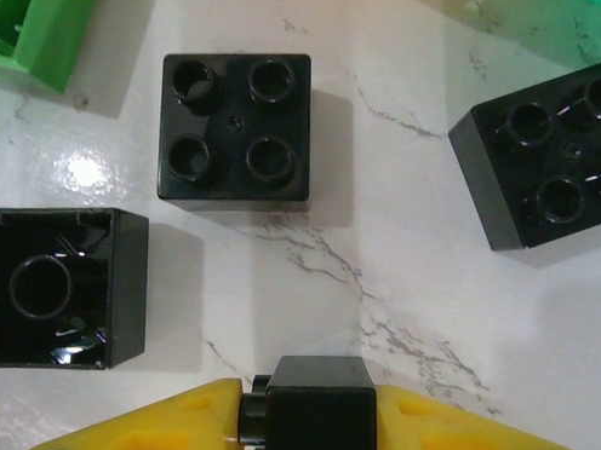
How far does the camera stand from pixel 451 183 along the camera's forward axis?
11.5 centimetres

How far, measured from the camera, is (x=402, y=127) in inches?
4.61

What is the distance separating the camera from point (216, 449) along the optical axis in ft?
0.218

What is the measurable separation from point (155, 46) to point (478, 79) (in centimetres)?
8.2

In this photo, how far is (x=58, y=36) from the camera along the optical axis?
108mm

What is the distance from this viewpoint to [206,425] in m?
0.072

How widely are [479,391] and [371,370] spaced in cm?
2.6

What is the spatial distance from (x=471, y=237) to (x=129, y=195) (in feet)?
0.277

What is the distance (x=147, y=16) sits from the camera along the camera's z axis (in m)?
0.122

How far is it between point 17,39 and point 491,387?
136 millimetres

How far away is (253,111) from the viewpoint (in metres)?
0.098

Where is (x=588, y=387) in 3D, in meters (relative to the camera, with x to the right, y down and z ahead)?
(0.067, 0.038, 0.110)

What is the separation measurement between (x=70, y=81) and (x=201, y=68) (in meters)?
0.044

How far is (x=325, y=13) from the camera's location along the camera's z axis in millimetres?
121

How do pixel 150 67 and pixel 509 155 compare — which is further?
pixel 150 67

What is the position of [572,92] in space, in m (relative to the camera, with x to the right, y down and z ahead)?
(0.056, -0.027, 0.096)

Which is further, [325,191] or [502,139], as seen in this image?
[325,191]

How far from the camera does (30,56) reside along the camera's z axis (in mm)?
101

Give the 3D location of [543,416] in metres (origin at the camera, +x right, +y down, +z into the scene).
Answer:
(0.056, 0.045, 0.110)

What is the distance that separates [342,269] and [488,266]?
35mm
